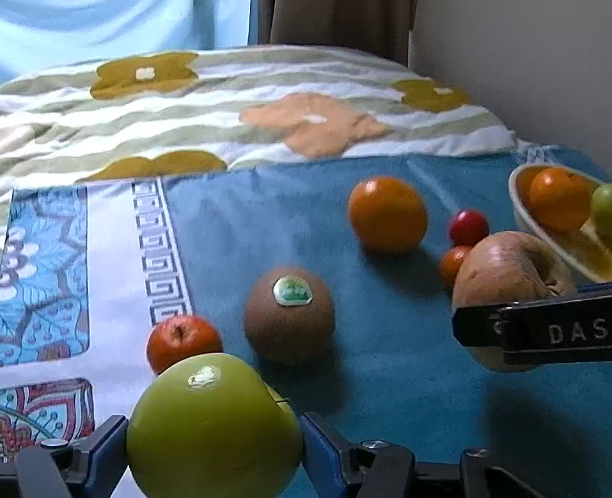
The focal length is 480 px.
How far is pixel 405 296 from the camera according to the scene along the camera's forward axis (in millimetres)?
311

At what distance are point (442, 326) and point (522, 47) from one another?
44.59 inches

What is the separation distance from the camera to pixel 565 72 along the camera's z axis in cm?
100.5

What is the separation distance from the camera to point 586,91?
37.89 inches

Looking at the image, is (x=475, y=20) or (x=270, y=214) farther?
(x=475, y=20)

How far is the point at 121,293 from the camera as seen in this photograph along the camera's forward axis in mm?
281

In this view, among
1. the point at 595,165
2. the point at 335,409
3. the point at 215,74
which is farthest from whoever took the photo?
the point at 215,74

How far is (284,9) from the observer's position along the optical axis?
4.623 feet

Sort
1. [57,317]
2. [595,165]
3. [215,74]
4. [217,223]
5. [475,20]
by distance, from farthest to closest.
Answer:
1. [475,20]
2. [215,74]
3. [595,165]
4. [217,223]
5. [57,317]

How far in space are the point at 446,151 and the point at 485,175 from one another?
1.555ft

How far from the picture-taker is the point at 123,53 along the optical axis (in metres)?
1.42

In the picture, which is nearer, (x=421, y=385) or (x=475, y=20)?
(x=421, y=385)

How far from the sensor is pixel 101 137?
85.4 centimetres

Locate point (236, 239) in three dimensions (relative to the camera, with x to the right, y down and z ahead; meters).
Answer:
(-0.049, -0.007, 0.337)

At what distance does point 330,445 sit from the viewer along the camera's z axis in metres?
0.11

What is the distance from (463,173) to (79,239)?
1.174 feet

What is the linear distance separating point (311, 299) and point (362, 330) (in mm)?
52

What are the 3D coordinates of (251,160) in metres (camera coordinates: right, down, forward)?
(-0.089, -0.150, 0.801)

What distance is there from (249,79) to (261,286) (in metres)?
0.95

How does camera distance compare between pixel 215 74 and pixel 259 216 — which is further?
pixel 215 74

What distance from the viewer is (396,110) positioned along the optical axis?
105.3cm

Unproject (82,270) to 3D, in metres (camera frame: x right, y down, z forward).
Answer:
(-0.147, 0.012, 0.292)

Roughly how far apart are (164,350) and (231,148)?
648 millimetres
